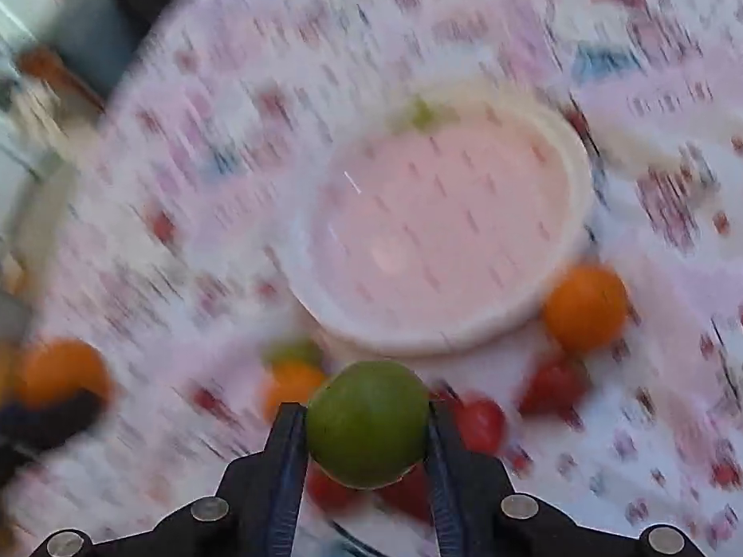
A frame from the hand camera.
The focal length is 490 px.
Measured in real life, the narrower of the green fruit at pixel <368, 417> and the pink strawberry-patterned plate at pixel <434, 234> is the green fruit.
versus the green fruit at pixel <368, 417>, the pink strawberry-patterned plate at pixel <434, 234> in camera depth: farther
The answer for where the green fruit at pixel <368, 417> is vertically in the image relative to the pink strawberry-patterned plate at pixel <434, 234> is down.
